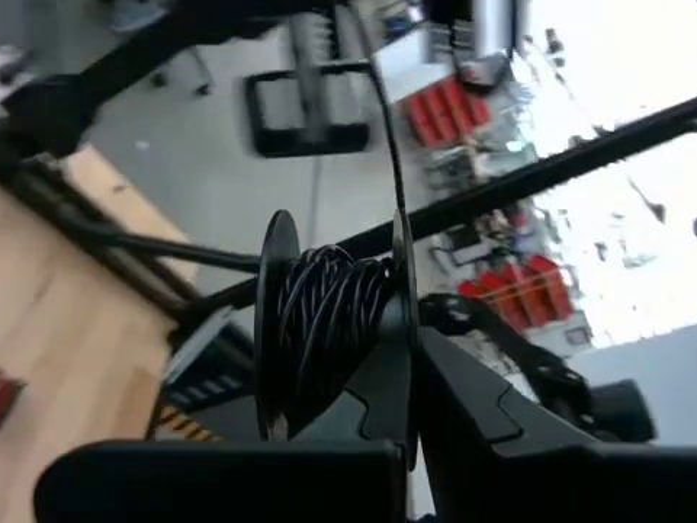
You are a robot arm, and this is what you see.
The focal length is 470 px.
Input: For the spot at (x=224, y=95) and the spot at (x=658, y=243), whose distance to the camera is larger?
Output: The spot at (x=658, y=243)
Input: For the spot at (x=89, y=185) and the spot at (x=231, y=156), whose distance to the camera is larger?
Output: The spot at (x=231, y=156)
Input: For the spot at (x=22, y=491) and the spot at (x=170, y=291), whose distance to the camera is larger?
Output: The spot at (x=170, y=291)
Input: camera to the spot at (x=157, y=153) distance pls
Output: About 238 centimeters
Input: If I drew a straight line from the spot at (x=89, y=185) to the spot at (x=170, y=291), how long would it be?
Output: About 21 centimeters
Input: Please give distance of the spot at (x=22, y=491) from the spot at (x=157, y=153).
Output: About 211 centimeters
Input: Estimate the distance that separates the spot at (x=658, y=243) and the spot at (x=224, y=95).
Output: About 363 centimeters
